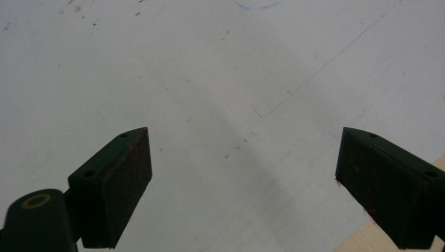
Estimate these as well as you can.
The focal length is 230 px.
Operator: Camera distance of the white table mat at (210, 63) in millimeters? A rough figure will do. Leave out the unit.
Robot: 228
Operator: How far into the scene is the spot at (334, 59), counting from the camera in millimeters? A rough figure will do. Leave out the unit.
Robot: 225
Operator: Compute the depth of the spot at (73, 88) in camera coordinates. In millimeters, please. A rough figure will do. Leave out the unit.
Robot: 230
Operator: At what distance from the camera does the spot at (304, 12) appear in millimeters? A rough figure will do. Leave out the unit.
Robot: 230
